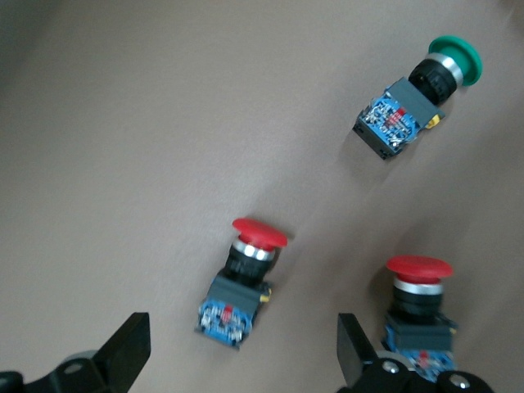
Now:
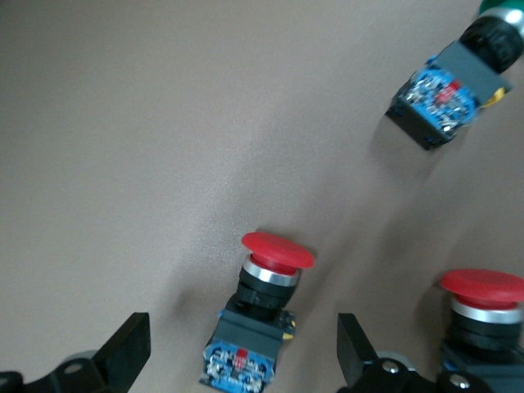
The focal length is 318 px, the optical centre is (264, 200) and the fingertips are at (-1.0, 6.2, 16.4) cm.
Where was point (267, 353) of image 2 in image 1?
[247, 310]
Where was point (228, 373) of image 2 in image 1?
[216, 325]
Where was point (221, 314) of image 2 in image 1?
[213, 280]
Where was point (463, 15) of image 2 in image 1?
[420, 52]
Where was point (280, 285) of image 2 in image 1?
[260, 259]
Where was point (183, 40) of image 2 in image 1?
[194, 61]
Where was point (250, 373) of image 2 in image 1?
[234, 325]
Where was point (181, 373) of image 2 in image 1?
[180, 326]
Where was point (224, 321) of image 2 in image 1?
[216, 285]
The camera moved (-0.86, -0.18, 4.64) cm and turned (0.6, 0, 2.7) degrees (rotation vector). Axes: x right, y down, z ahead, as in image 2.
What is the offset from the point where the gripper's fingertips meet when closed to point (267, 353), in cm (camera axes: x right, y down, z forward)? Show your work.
In image 1: (247, 310)
Lens distortion: small
Corrected for the turn = (247, 310) rotated by (-0.6, 0, -2.7) degrees = (252, 314)
Shift in y = 314 - 353 = -39 px
Pixels from centre = 314 - 200 = 114 px
Depth = (focal length × move down - pixels from centre × move ahead) / shift = (318 × (-0.18) - 114 × 4.64) / (-39) = (-57.24 - 528.96) / (-39) = -586.2 / (-39) = 15.0 cm
Right of the camera = (x - centre x) × depth / focal length = (267 - 264) × 15.0 / 318 = 0.1 cm
Down from the camera = (y - centre y) × depth / focal length = (353 - 200) × 15.0 / 318 = 7.2 cm
From the fingertips = (right, down, depth) - fingertips = (0.1, 7.2, 15.0) - (-1.0, 6.2, 16.4) = (1.1, 1.0, -1.4) cm
Would the fingertips close on that exact spot? yes
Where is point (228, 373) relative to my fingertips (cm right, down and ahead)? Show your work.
In image 1: (216, 325)
Lens distortion: small
Corrected for the turn = (216, 325) rotated by (-0.6, 0, -2.7) degrees = (222, 331)
Shift in y = 331 - 373 = -42 px
Pixels from centre = 331 - 200 = 131 px
Depth = (focal length × move down - pixels from centre × move ahead) / shift = (318 × (-0.18) - 131 × 4.64) / (-42) = (-57.24 - 607.84) / (-42) = -665.08 / (-42) = 15.8 cm
Right of the camera = (x - centre x) × depth / focal length = (228 - 264) × 15.8 / 318 = -1.8 cm
Down from the camera = (y - centre y) × depth / focal length = (373 - 200) × 15.8 / 318 = 8.6 cm
From the fingertips = (right, down, depth) - fingertips = (-1.8, 8.6, 15.8) - (-1.0, 6.2, 16.4) = (-0.8, 2.4, -0.6) cm
Would the fingertips close on that exact spot? no
